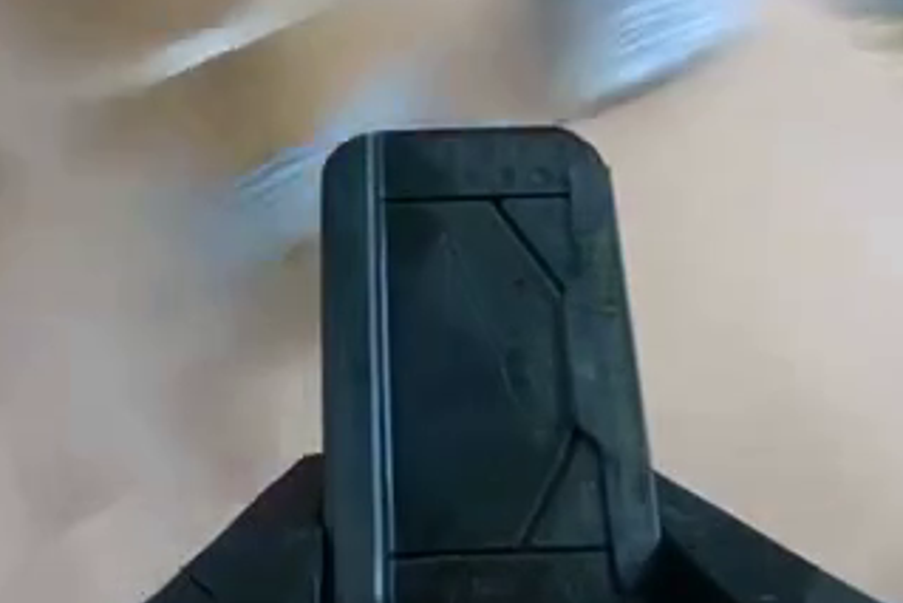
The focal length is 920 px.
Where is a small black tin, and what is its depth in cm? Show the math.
Pixel: (493, 363)
Edge pixels: (325, 420), (641, 402)
Size in the image = sqrt((641 - 325)^2 + (420 - 402)^2) = 317 px
True size: about 3.0 cm
Depth = focal length * true size / size in the image = 920 * 3.0 / 317 = 8.7 cm
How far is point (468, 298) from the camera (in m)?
0.089
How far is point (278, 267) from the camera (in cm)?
40.7
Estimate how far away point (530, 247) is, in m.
0.090
